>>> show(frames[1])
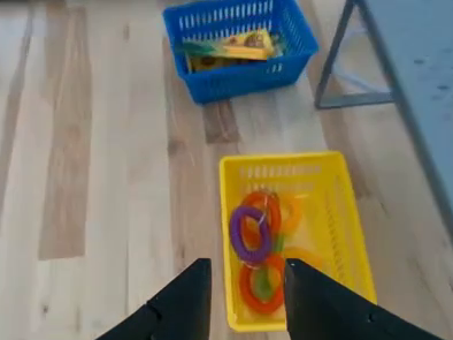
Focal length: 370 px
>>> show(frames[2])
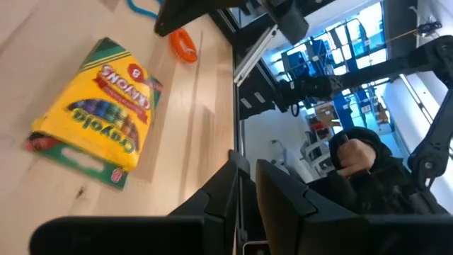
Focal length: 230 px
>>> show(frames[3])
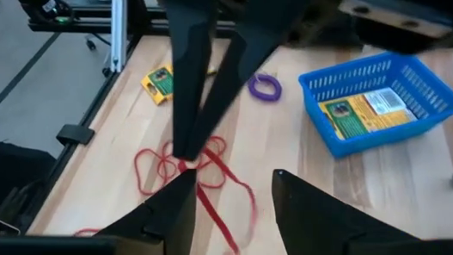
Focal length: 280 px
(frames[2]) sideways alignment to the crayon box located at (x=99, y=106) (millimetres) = left by 107
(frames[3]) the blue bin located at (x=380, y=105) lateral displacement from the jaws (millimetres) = right by 220
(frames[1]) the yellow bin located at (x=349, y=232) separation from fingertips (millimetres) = 232
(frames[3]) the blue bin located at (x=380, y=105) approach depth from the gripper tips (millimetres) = 265
